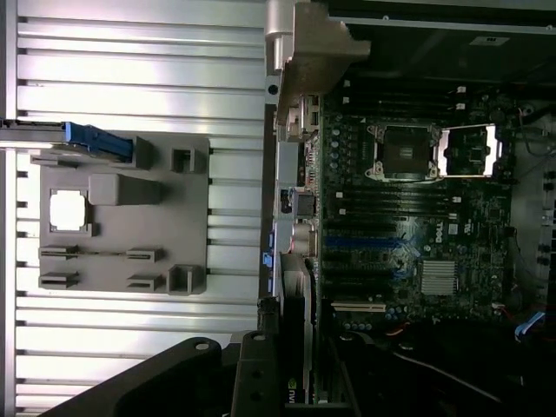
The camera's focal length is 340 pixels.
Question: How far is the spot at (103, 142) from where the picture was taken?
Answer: 33.8 centimeters

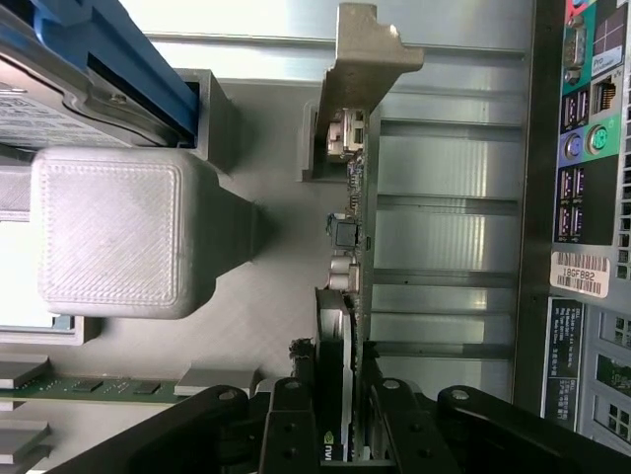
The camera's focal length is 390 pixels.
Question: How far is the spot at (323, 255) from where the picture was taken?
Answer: 20.4 centimeters

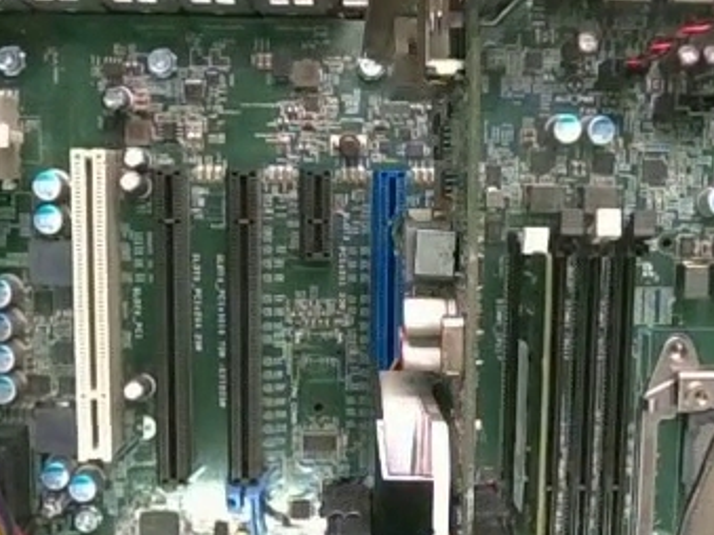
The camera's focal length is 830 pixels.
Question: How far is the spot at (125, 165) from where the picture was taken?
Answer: 23.1 centimeters

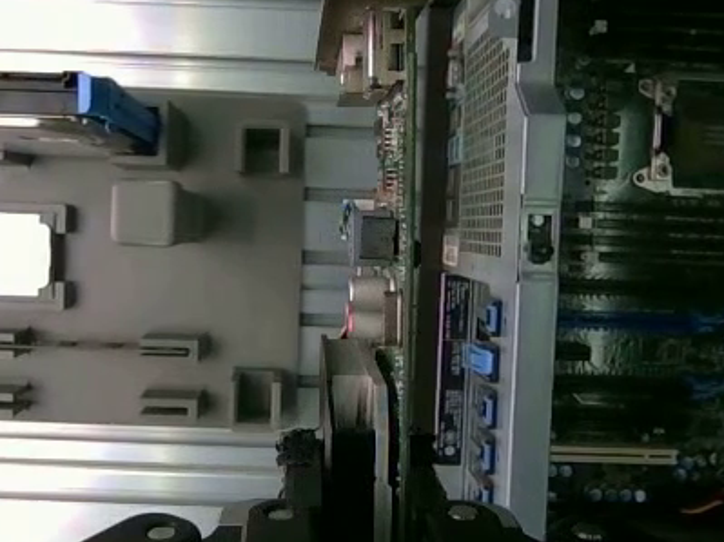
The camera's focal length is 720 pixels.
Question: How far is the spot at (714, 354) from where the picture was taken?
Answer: 45.6 centimeters

